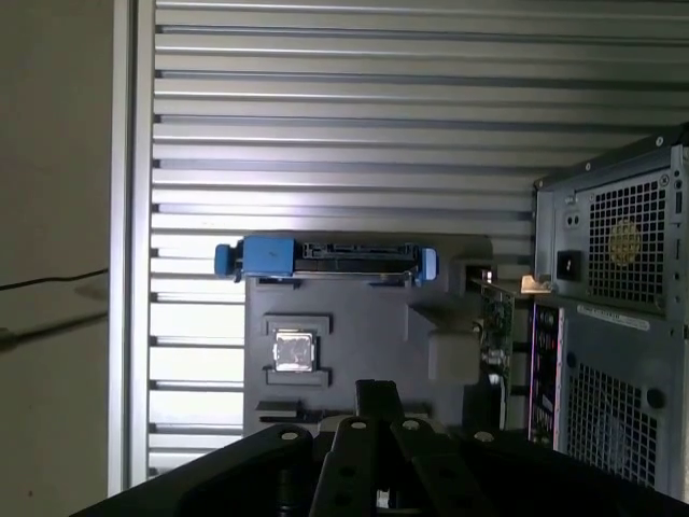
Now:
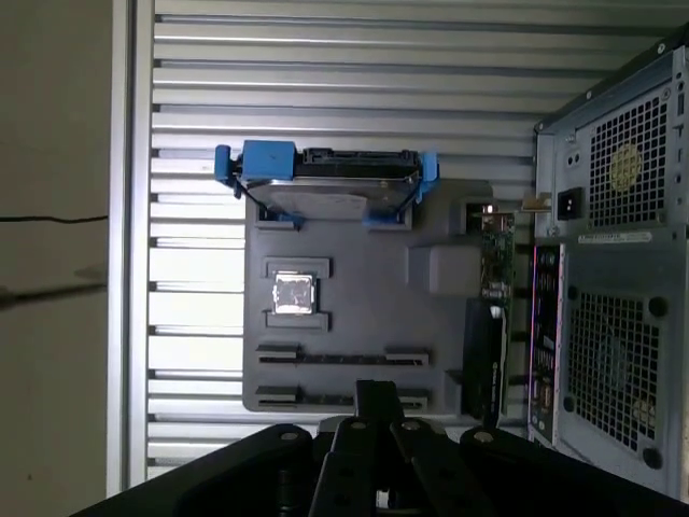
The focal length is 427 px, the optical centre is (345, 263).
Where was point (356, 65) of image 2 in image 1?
[356, 120]
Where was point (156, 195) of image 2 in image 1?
[156, 250]
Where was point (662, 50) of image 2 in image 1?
[660, 143]
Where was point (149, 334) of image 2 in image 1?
[149, 389]
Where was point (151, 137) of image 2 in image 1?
[151, 193]
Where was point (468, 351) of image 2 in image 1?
[468, 412]
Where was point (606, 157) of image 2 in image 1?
[605, 228]
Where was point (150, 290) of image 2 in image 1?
[150, 345]
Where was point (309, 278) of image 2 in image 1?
[309, 336]
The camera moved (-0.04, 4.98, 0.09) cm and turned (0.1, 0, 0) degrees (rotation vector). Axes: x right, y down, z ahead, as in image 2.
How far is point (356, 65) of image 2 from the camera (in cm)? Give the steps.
In image 1: (356, 120)
Lens distortion: small
Corrected for the turn = (356, 120) rotated by (-0.1, 0, 0) degrees = (356, 121)
Disparity in y = 121 - 65 = 56 px
Pixels from centre = 121 - 263 = -142 px
Depth = (focal length · move down - pixels from centre · move ahead) / disparity = (427 · 4.98 - (-142) · 0.09) / 56 = (2126.46 - (-12.78)) / 56 = 2139.24 / 56 = 38.2 cm
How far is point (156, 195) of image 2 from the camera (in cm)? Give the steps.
In image 1: (156, 250)
Lens distortion: small
Corrected for the turn = (156, 250) rotated by (-0.1, 0, 0) degrees = (156, 251)
Disparity in y = 251 - 195 = 56 px
Pixels from centre = 251 - 263 = -12 px
Depth = (focal length · move down - pixels from centre · move ahead) / disparity = (427 · 4.98 - (-12) · 0.09) / 56 = (2126.46 - (-1.08)) / 56 = 2127.54 / 56 = 38.0 cm
